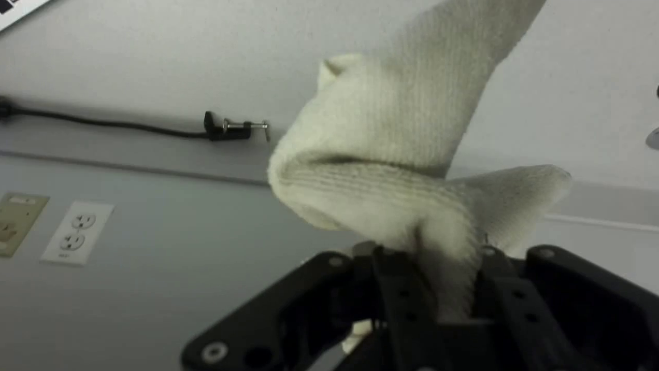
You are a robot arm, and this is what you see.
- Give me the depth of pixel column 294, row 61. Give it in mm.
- Around 626 millimetres.
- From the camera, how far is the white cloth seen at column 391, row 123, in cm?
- About 12.8 centimetres.
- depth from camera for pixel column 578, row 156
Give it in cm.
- About 73.5 centimetres.
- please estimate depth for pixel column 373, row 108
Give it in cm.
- 12.7 centimetres from the camera.
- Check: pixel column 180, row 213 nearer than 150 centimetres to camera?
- Yes.
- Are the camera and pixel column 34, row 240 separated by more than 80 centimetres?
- No.
